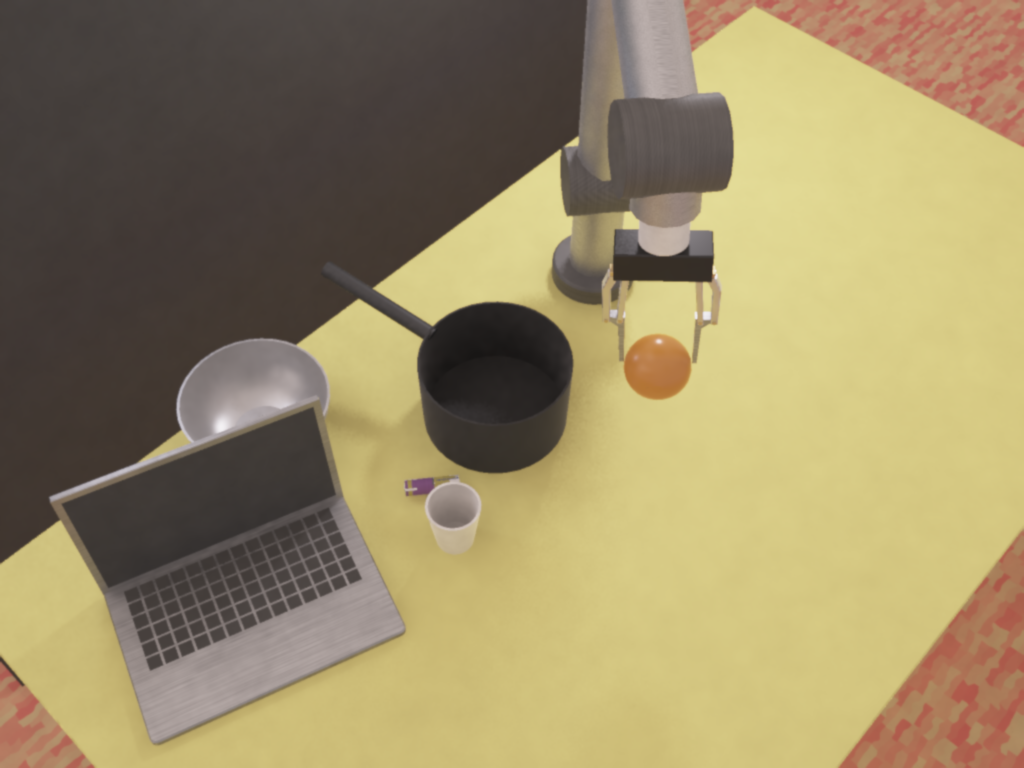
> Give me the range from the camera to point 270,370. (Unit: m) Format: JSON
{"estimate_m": 1.56}
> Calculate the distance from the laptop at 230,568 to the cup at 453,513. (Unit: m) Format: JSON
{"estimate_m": 0.28}
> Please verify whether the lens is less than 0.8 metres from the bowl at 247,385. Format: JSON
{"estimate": false}
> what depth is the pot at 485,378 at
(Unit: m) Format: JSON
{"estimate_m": 1.59}
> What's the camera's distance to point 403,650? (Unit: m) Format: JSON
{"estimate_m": 1.36}
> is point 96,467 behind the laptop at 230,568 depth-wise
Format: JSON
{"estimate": true}
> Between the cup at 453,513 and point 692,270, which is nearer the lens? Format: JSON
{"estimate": "point 692,270"}
